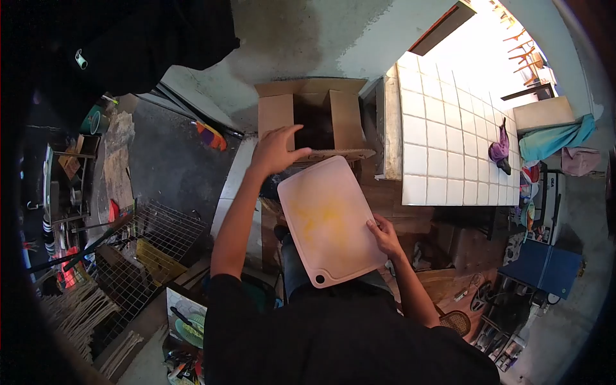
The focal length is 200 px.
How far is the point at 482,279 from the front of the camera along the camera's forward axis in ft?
6.01

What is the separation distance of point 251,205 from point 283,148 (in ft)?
0.48

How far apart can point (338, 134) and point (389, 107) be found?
0.610 feet

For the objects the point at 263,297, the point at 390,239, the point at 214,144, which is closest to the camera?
the point at 390,239

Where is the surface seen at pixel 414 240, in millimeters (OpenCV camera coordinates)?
(837, 422, 1601)

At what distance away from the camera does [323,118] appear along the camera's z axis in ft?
2.57

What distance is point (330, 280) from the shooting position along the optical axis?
1.744ft

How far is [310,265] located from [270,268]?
989mm

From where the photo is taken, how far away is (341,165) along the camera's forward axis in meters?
0.58

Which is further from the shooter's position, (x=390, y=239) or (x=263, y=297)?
(x=263, y=297)

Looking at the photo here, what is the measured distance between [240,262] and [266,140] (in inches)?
11.32

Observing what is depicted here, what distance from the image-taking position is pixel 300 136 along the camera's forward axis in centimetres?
80.7

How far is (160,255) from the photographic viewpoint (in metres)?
0.87

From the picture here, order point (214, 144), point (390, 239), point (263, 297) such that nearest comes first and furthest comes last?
point (390, 239), point (263, 297), point (214, 144)

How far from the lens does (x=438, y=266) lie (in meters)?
1.34

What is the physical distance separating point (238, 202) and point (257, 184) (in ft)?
0.19

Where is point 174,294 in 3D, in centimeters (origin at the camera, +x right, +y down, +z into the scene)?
(-59.5, 40.7, 55.6)

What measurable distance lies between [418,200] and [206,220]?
4.531 ft

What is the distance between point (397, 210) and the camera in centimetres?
146.4

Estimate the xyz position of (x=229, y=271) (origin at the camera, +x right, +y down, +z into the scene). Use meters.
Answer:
(-0.180, 0.152, 0.338)

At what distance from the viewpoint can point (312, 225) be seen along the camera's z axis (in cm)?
56.8

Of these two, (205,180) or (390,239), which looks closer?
(390,239)
